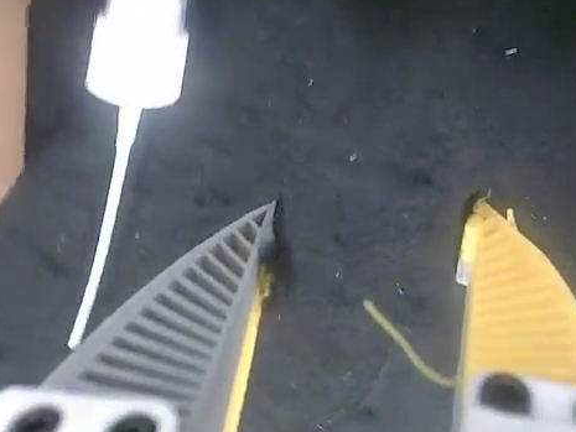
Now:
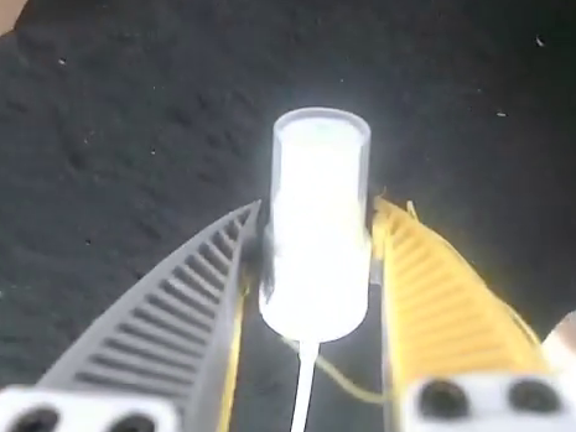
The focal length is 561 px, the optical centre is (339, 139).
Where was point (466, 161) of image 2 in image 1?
[485, 122]
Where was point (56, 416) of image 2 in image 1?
on the gripper
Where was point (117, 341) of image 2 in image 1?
on the gripper
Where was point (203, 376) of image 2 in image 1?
on the gripper
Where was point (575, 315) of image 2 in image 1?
out of view
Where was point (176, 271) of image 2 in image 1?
on the gripper
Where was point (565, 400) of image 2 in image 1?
on the gripper
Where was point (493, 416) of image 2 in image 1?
on the gripper
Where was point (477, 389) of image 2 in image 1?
on the gripper
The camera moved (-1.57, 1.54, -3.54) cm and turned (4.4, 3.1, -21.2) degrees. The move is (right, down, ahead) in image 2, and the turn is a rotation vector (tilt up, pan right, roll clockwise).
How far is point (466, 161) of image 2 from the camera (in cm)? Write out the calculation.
In image 1: (485, 122)
Lens distortion: small
Without the rotation = (485, 122) rotated by (-4.4, -3.1, 21.2) degrees = (443, 212)
Shift in y = 212 - 161 = 51 px
Pixels from centre = 212 - 139 = 73 px
Depth = (focal length × move down - pixels from centre × move ahead) / shift = (561 × 1.54 - 73 × (-3.54)) / 51 = (863.94 - (-258.42)) / 51 = 1122.36 / 51 = 22.0 cm
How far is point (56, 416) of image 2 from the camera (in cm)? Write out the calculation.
In image 1: it moves with the camera, so can't triangulate
Depth ≈ 7.1 cm
